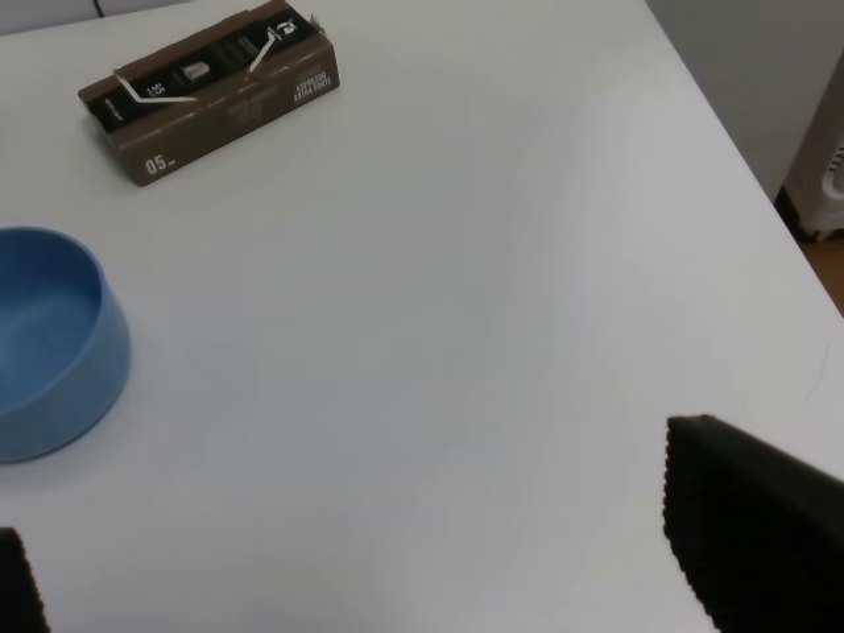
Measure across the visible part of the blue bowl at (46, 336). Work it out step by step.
Real size: about 10.2 cm
Edges: (65, 235), (65, 446)
Apparent size = 446 - 235 = 211 px
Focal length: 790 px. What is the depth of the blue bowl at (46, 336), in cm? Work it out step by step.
Distance from the camera = focal length * real size / apparent size = 790 * 10.2 / 211 = 38.2 cm
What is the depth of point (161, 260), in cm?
45.6
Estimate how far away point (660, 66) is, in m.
0.533
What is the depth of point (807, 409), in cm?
37.1
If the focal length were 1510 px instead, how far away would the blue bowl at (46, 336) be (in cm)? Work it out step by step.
Distance from the camera = focal length * real size / apparent size = 1510 * 10.2 / 211 = 73.0 cm
